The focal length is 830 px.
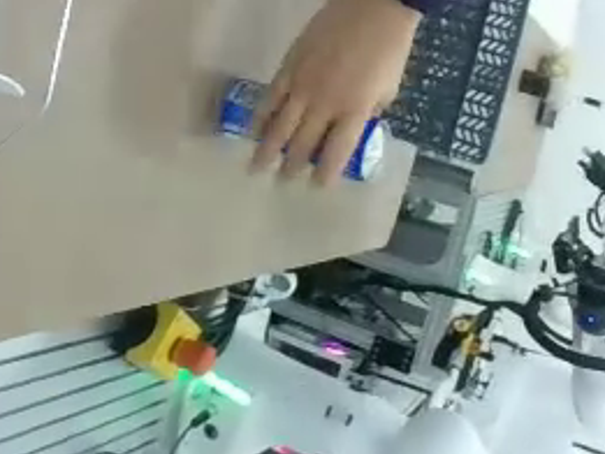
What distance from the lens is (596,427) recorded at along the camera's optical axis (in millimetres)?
1195

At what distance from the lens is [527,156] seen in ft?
11.145

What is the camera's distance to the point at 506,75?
928mm

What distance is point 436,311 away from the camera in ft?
10.135

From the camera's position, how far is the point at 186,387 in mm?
1086

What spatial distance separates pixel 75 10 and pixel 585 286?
843 mm

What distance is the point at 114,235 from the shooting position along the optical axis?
23.67 inches

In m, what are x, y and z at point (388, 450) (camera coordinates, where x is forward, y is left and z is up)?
(1.017, -0.112, -0.275)

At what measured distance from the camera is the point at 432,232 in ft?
10.695

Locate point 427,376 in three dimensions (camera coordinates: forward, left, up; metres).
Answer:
(3.238, -0.502, -0.576)

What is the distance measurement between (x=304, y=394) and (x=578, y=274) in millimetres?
415

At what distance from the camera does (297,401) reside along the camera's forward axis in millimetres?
1060

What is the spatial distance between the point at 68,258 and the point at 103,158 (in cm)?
7.3

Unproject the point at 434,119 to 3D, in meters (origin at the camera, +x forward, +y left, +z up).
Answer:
(0.891, -0.143, 0.116)

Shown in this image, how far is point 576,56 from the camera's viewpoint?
15.180 ft

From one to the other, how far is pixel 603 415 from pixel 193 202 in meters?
0.790
